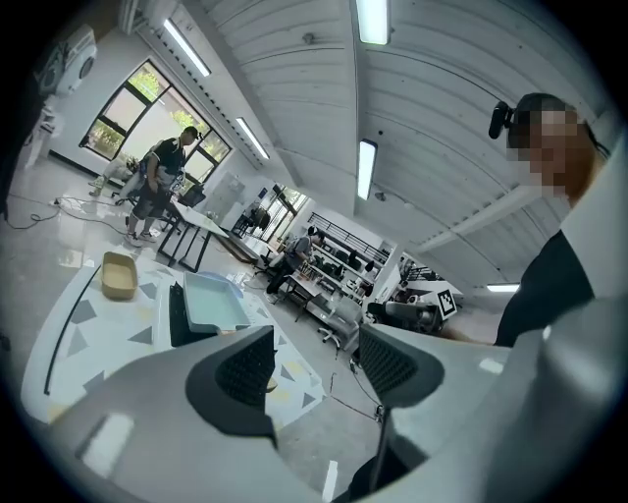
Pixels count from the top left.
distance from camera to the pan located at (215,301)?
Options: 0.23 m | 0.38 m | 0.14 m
0.38 m
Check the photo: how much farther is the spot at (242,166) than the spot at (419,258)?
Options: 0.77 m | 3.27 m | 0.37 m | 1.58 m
0.77 m
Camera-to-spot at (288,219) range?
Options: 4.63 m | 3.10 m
4.63 m
